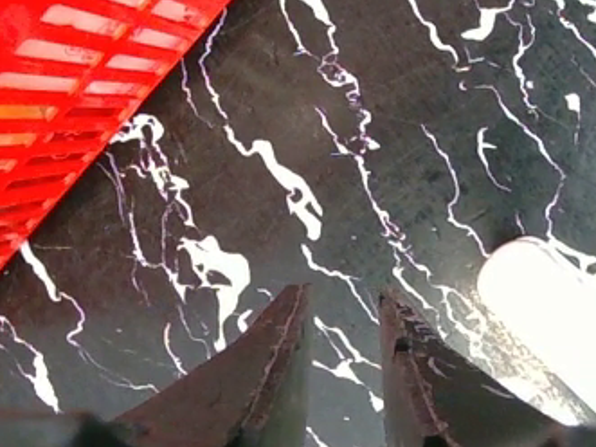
Input: How far back from the lens is the white bar at (593, 350)? Tell me briefly.
Output: I'd say 23.0cm.
Input: How far from the camera would you say point (101, 36) is? Tell me briefly.
Output: That's 25.9cm.
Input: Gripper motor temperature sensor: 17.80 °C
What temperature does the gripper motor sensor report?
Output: 17.80 °C
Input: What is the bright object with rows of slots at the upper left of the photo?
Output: A red plastic basket
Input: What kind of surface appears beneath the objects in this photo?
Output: The objects are on a dark, marble-patterned surface with white veins.
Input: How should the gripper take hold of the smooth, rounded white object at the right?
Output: It should close gently across the object's narrower width, keeping the fingers aligned with its long sides.
